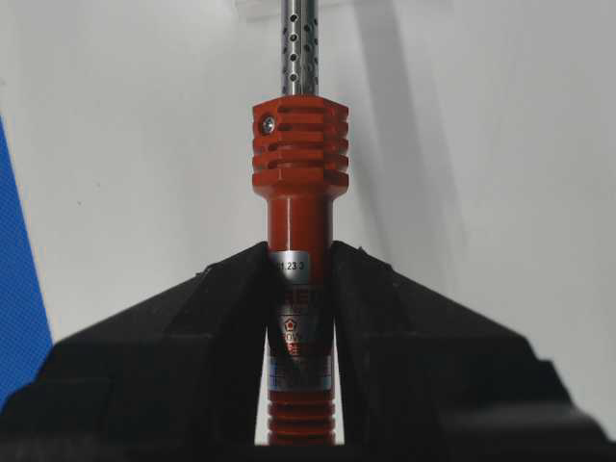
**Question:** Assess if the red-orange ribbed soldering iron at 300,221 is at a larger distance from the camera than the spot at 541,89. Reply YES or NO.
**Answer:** NO

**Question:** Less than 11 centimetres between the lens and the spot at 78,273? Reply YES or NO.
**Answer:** NO

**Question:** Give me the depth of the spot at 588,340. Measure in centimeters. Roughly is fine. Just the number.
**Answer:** 21

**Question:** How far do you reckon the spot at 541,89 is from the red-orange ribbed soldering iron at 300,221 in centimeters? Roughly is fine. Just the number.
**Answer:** 10

